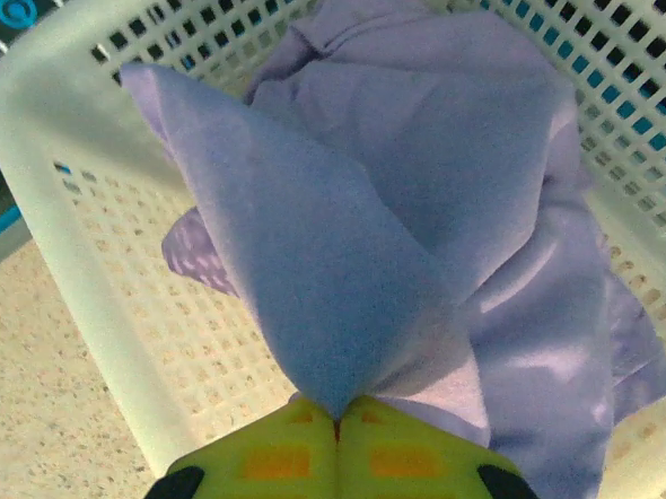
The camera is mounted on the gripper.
Looking at this photo, what's the depth of the surface at (549, 341)? Tell me briefly.
Answer:
That's 18.3 centimeters.
Please give distance of the surface at (207, 483) from the white basket at (61, 273). Tell me briefly.
Answer:
roughly 13.4 centimeters
I'd like to know the distance between the surface at (549, 341) and the surface at (165, 27). Tell me briefly.
Answer:
Looks like 21.7 centimeters.
